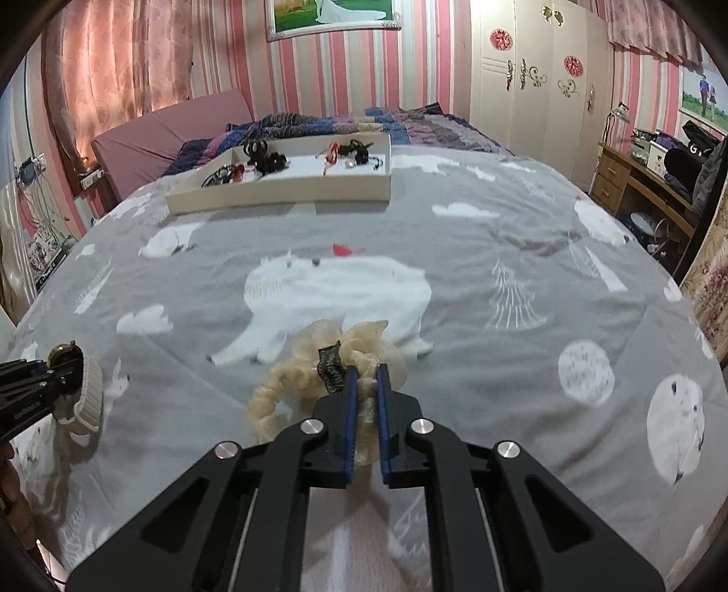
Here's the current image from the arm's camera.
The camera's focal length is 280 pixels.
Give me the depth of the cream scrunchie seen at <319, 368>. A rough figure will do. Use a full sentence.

In this image, the depth of the cream scrunchie seen at <319, 368> is roughly 13 centimetres.

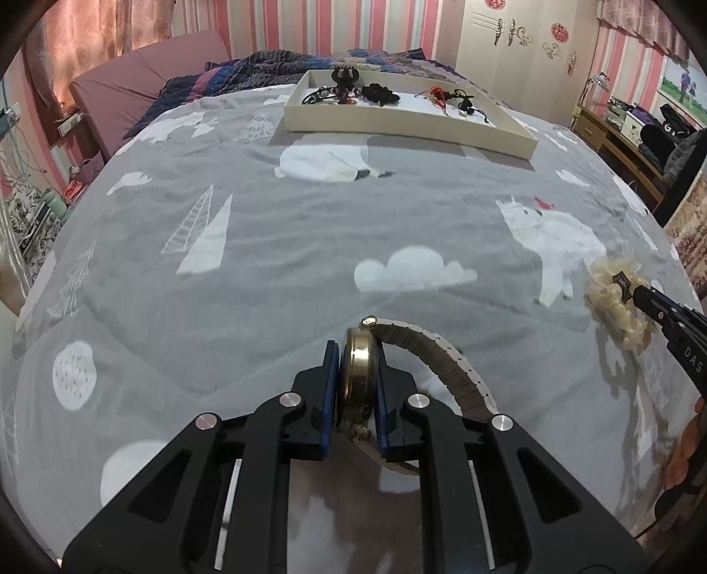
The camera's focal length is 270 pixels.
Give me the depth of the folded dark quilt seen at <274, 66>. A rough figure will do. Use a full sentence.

In this image, the depth of the folded dark quilt seen at <274, 66> is roughly 130 centimetres.

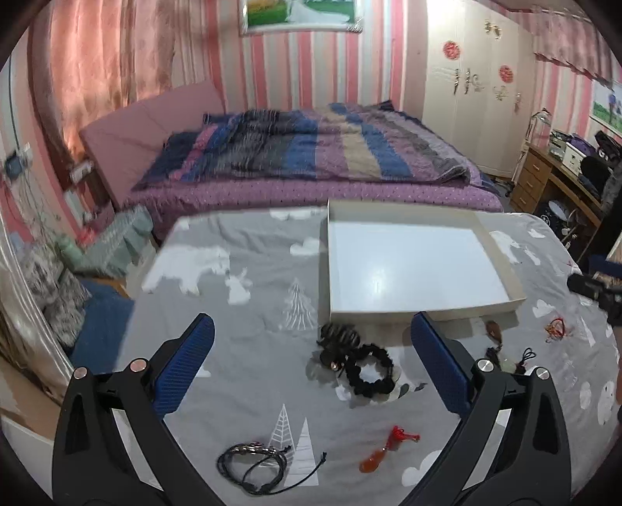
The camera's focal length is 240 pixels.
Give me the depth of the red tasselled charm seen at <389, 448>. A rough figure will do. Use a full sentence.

In this image, the depth of the red tasselled charm seen at <389, 448> is roughly 18 centimetres.

